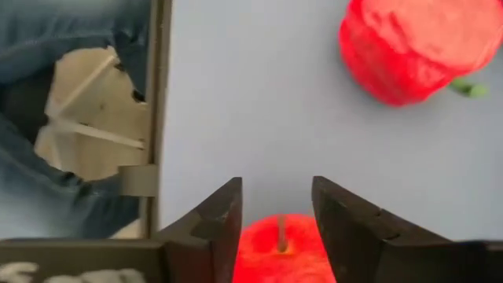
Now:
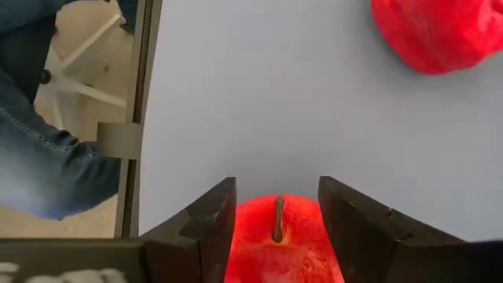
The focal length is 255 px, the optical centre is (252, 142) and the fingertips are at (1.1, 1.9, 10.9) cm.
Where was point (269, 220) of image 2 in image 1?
[273, 235]
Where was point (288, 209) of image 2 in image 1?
[289, 224]
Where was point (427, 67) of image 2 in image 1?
[389, 102]
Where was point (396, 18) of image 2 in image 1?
[360, 65]
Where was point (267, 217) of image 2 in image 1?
[272, 232]
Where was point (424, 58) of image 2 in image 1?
[386, 95]
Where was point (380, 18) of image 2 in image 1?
[349, 64]
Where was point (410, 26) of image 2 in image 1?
[372, 71]
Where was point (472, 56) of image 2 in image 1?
[419, 95]
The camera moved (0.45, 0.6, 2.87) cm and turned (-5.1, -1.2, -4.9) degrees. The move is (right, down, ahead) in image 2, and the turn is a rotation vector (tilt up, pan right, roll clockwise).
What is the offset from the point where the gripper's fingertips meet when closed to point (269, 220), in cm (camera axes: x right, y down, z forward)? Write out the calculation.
In image 1: (273, 235)
Lens distortion: small
Corrected for the turn = (273, 235) rotated by (5.1, 1.2, 4.9) degrees = (271, 212)
Parallax in y = 212 - 220 = -8 px, too small to triangulate
Depth by eye ~ 12.5 cm
Right of the camera = (x - centre x) * depth / focal length = (269 - 252) * 12.5 / 255 = 0.8 cm
Down from the camera = (y - centre y) * depth / focal length = (220 - 142) * 12.5 / 255 = 3.8 cm
Offset = (right, down, depth) - fingertips = (0.8, 3.8, 12.5) - (1.1, 1.9, 10.9) = (-0.3, 1.9, 1.6) cm
Between the fingers? no
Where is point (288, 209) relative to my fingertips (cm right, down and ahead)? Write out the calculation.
In image 1: (289, 224)
Lens distortion: small
Corrected for the turn = (289, 224) rotated by (5.1, 1.2, 4.9) degrees = (287, 203)
Parallax in y = 203 - 209 = -6 px, too small to triangulate
Depth by eye ~ 12.7 cm
Right of the camera = (x - centre x) * depth / focal length = (288 - 252) * 12.7 / 255 = 1.8 cm
Down from the camera = (y - centre y) * depth / focal length = (209 - 142) * 12.7 / 255 = 3.3 cm
Offset = (right, down, depth) - fingertips = (1.8, 3.3, 12.7) - (1.1, 1.9, 10.9) = (0.7, 1.4, 1.8) cm
Between the fingers? no
